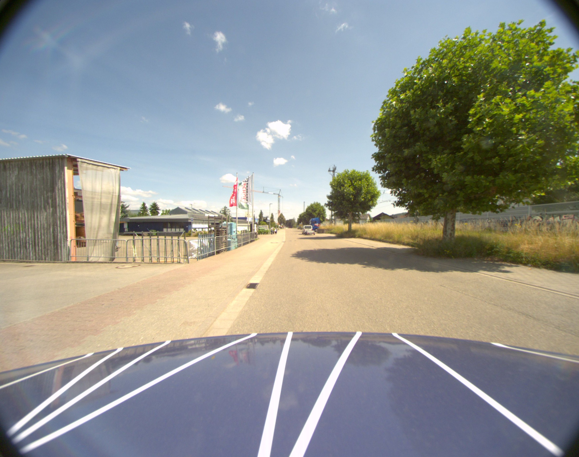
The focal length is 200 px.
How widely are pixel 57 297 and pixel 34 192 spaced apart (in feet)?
27.7

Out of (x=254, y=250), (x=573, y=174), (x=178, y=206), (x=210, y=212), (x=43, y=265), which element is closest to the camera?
(x=573, y=174)

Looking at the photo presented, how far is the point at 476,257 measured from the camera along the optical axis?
8590mm

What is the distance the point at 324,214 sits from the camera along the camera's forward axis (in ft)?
199

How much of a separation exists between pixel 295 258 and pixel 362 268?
3.95m

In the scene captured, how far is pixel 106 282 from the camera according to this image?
6.30 meters

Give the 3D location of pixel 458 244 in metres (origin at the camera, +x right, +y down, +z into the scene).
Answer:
(7.81, 0.61, 9.44)

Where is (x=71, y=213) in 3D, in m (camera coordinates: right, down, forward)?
(-10.32, -0.80, 9.58)

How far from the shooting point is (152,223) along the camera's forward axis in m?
46.5

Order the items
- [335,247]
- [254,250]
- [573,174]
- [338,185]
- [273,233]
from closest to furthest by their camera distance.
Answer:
[573,174] < [254,250] < [335,247] < [338,185] < [273,233]

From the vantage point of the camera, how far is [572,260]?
6.03 metres

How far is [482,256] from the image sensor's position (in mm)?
8823

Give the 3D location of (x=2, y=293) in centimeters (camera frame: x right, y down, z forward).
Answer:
(-764, 166, 538)

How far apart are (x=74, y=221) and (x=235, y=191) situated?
51.8ft

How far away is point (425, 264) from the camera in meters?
8.83

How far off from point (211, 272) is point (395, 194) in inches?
384

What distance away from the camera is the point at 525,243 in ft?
26.3

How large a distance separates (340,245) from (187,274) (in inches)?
524

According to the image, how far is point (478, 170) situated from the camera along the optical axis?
26.3 ft

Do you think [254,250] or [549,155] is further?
[254,250]

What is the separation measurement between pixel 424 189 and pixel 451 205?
1.33 metres

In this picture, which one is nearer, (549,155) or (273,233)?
(549,155)
